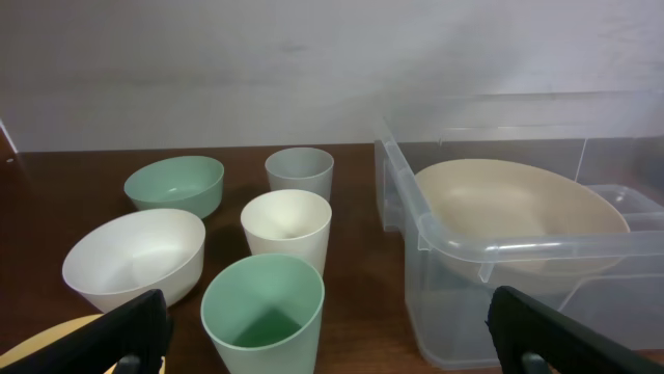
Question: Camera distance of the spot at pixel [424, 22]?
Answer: 0.526 m

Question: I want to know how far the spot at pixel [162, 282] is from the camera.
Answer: 0.277 m

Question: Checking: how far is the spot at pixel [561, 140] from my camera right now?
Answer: 0.428 m

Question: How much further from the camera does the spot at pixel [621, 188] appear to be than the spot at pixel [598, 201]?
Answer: 0.121 m

